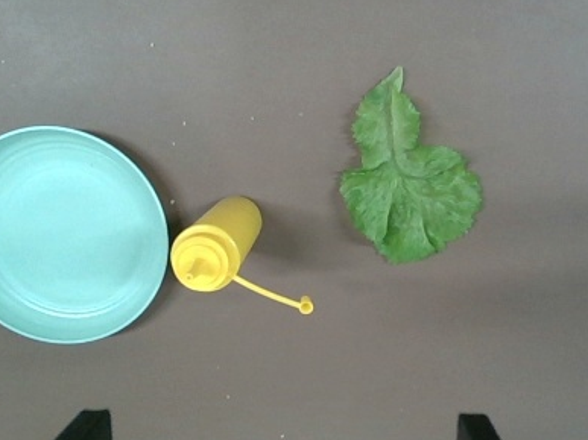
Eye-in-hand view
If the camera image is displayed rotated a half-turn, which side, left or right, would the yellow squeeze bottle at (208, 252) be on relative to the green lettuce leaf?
right
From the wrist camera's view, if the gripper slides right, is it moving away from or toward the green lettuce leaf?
toward
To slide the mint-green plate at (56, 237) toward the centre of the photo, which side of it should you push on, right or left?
left
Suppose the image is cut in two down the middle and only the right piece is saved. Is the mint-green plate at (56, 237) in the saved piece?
no
